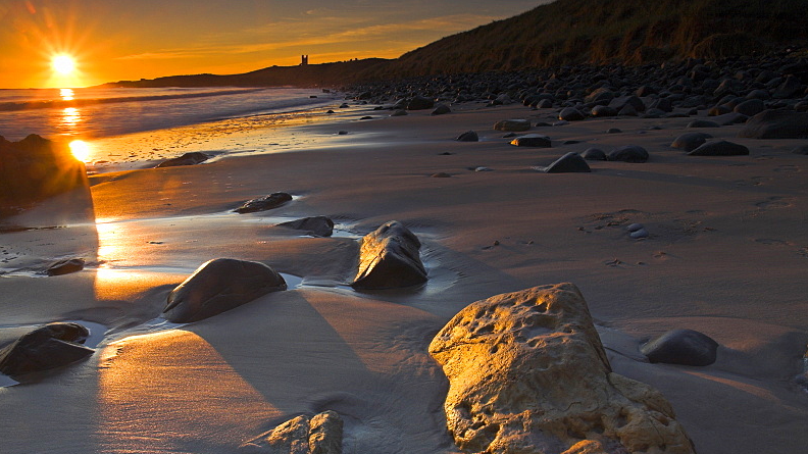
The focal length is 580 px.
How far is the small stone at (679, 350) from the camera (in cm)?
192.9
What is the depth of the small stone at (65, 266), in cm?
352.5
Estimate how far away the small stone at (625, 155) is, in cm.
530.9
